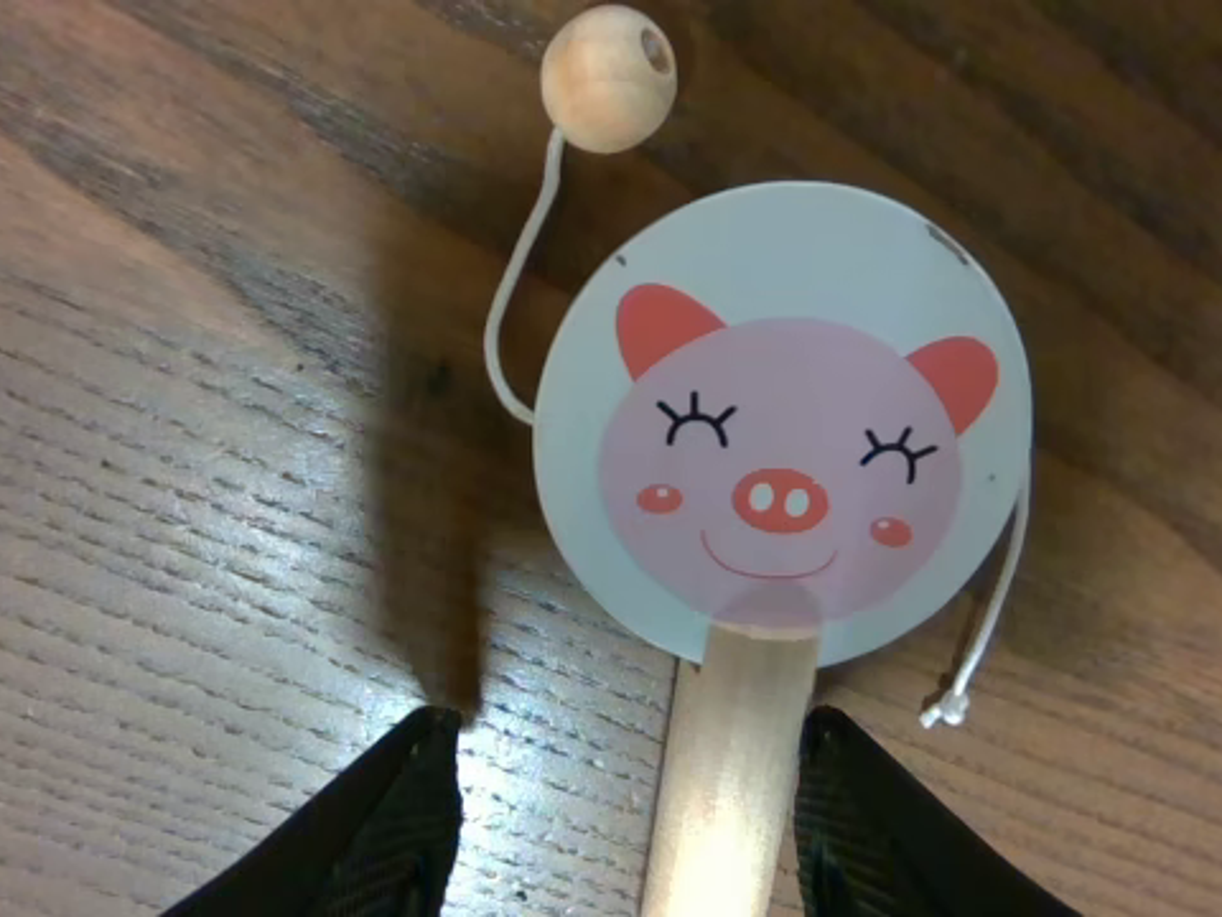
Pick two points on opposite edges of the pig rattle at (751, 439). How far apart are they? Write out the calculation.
Real size ≈ 5.0 cm
Endpoints: (541, 499), (1024, 362)
Apparent size = √((1024 − 541)² + (499 − 362)²) = 502 px
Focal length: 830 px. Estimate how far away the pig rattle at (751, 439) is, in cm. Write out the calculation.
Depth = focal length × real size / apparent size = 830 × 5.0 / 502 = 8.3 cm
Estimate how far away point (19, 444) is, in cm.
8.7
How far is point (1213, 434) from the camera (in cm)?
9.6
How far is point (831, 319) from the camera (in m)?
0.077
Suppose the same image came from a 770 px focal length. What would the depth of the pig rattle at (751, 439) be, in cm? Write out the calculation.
Depth = focal length × real size / apparent size = 770 × 5.0 / 502 = 7.7 cm
